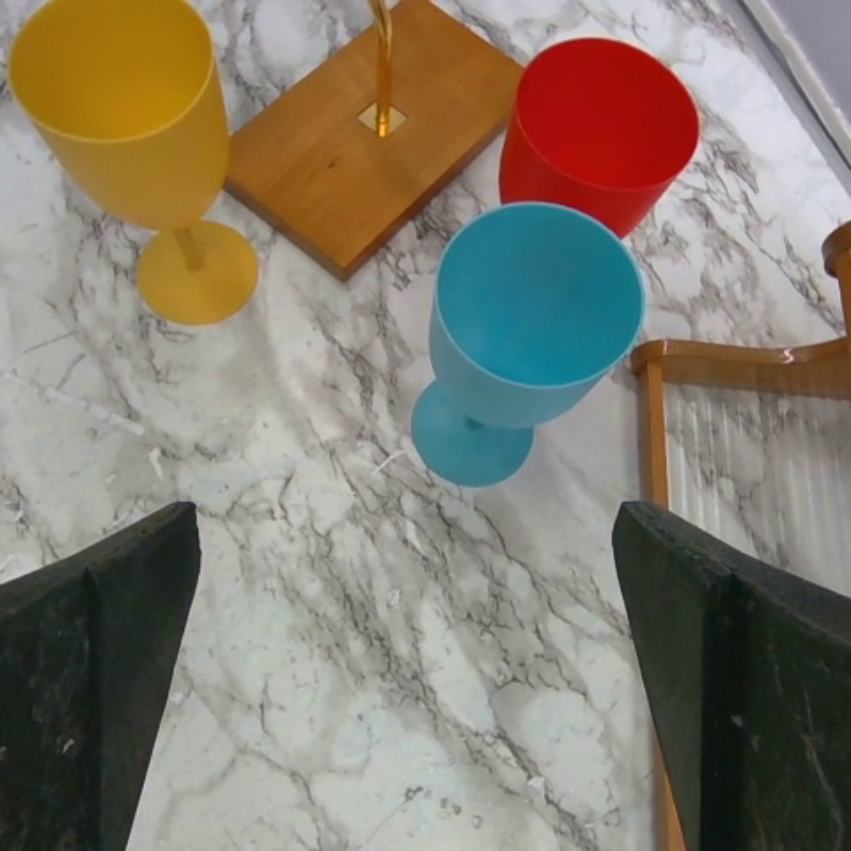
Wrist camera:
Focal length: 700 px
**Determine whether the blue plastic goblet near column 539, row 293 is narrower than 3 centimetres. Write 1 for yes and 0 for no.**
0

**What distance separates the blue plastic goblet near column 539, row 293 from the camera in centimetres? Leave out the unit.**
32.1

